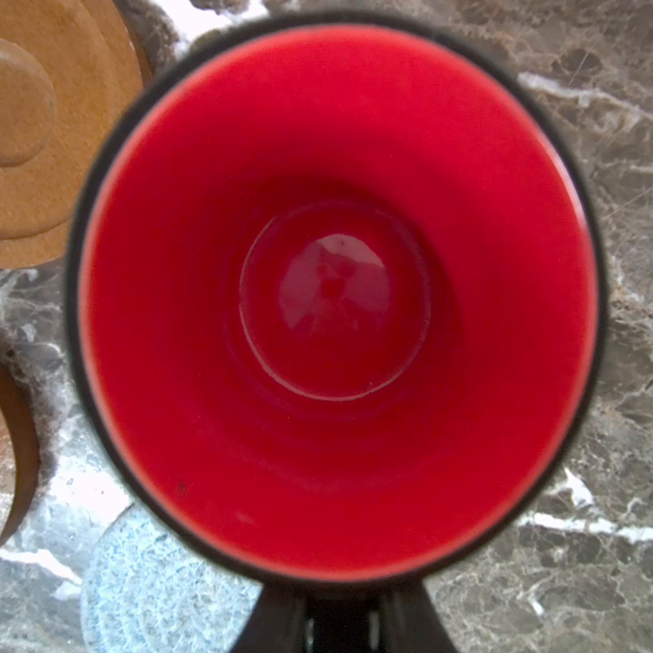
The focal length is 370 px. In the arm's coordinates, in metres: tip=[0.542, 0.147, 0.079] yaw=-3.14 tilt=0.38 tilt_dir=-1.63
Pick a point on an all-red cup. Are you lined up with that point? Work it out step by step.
All-red cup: pixel (340, 295)
Spot straight below the gripper: (339, 534)
Offset right in the picture ≈ 0.002 m
Offset up in the picture ≈ 0.057 m
Picture right, in the arm's axes = (cos(yaw), sin(yaw)) = (cos(-3.14), sin(-3.14)) = (-1.000, -0.002)
Picture up, in the arm's axes = (-sin(yaw), cos(yaw)) = (0.002, -1.000)
Move = offset right * picture right + offset up * picture up = 0.002 * (-1.000, -0.002) + 0.057 * (0.002, -1.000) = (-0.002, -0.057) m
Goal = tip + move = (0.542, 0.147) + (-0.002, -0.057) = (0.540, 0.090) m
Length of the move = sqrt((-0.002)^2 + (-0.057)^2) = 0.057 m
Lined up (within 0.02 m)? 0.057 >= 0.02, so no
